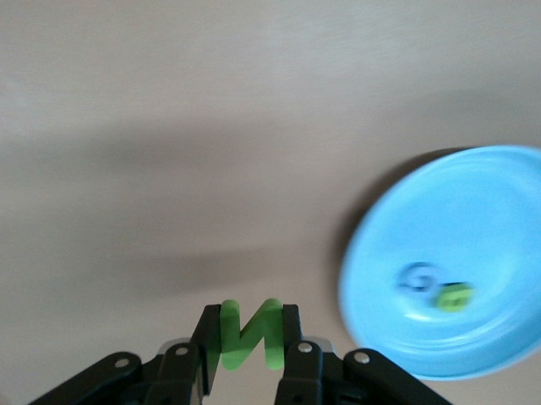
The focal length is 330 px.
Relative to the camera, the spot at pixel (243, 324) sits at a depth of 265 millimeters.
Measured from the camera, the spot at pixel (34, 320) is 251 millimeters away.
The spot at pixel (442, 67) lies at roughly 220 millimeters from the camera.
